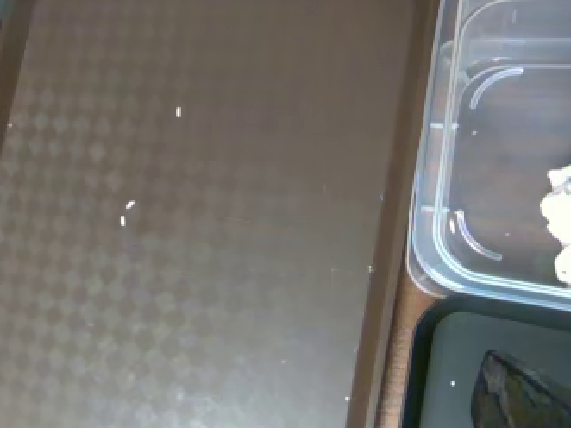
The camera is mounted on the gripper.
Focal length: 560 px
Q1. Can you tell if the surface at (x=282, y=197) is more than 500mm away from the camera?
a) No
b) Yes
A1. a

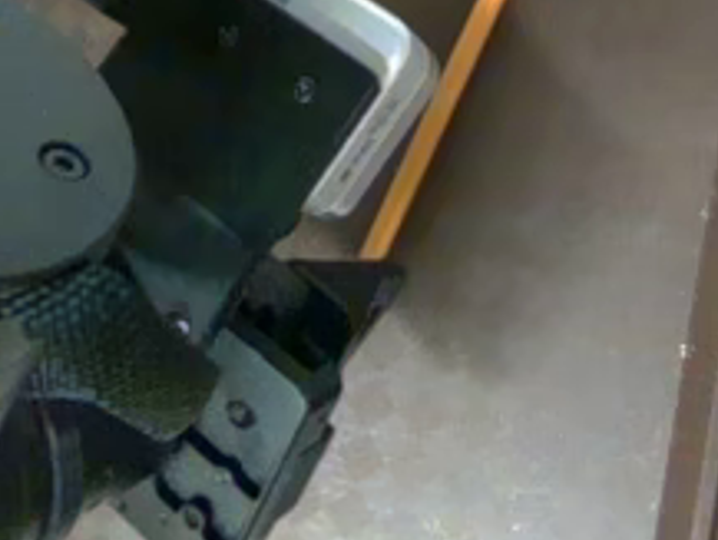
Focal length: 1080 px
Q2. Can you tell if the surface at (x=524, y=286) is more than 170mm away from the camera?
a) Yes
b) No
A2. a

